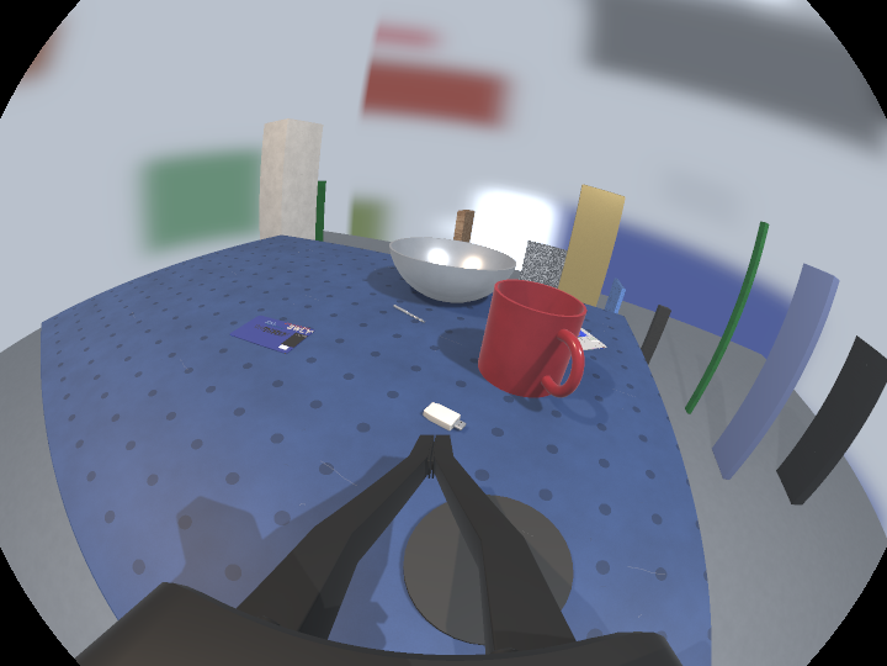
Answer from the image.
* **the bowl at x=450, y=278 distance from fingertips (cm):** 25
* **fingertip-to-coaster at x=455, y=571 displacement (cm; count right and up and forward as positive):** (1, -6, -4)
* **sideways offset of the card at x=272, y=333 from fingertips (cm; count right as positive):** -18
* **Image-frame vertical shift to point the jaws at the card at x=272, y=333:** up
